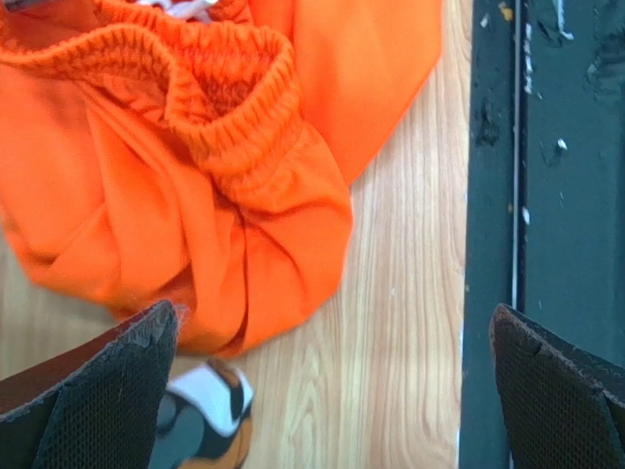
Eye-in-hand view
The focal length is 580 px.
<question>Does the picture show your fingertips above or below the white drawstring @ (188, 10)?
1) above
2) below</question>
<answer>2)</answer>
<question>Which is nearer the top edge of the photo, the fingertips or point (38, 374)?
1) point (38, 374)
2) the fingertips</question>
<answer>2)</answer>
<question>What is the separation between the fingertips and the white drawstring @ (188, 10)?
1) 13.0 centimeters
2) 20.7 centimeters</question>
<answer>2)</answer>
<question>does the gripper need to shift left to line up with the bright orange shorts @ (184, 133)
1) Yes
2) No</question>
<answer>1)</answer>
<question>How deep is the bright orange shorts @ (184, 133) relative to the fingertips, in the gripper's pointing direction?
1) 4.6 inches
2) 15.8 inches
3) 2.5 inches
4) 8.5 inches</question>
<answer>1)</answer>
